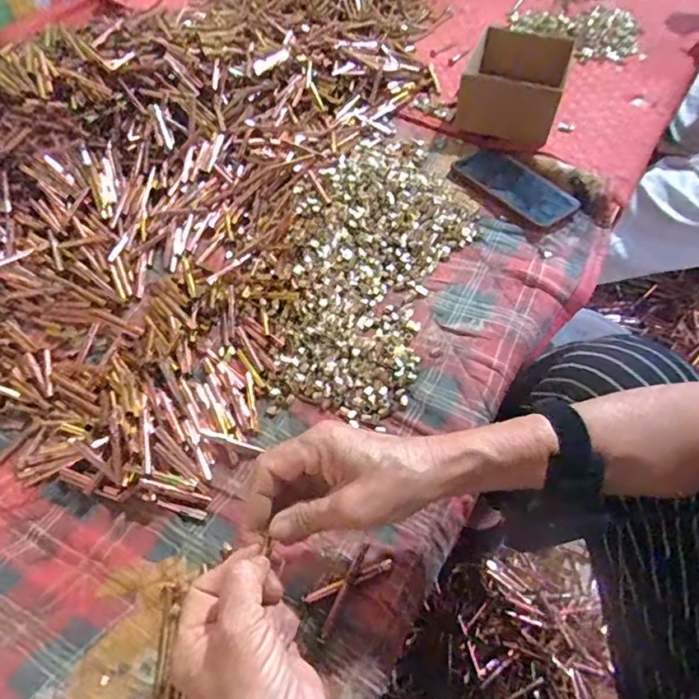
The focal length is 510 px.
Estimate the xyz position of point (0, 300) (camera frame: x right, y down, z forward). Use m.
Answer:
(-0.373, -0.053, 0.560)

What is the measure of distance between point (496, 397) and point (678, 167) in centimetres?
75.2

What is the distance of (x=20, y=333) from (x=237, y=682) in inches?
17.39

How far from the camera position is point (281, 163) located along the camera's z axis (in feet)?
2.00

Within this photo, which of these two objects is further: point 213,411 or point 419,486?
point 213,411

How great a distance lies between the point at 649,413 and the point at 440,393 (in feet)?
0.61

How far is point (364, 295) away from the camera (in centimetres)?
54.3

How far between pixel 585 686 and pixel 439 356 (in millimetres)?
515

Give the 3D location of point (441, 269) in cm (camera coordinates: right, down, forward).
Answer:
(10.3, -8.9, 56.3)

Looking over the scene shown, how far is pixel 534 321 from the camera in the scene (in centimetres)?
51.6

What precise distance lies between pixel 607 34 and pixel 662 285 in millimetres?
496

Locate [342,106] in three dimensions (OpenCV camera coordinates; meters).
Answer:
(-0.008, -0.335, 0.706)

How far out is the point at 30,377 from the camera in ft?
1.66

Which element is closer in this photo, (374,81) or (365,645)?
(365,645)

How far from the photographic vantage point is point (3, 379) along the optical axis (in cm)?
51.1

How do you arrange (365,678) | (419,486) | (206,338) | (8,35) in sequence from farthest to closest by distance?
(8,35), (206,338), (365,678), (419,486)

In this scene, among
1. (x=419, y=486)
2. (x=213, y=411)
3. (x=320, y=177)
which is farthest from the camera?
(x=320, y=177)

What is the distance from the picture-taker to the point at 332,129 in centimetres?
67.6

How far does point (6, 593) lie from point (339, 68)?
2.357 feet

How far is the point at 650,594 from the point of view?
1.312ft

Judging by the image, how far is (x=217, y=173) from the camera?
647 mm

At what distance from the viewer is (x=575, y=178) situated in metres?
0.62

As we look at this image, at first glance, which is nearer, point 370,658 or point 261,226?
point 370,658
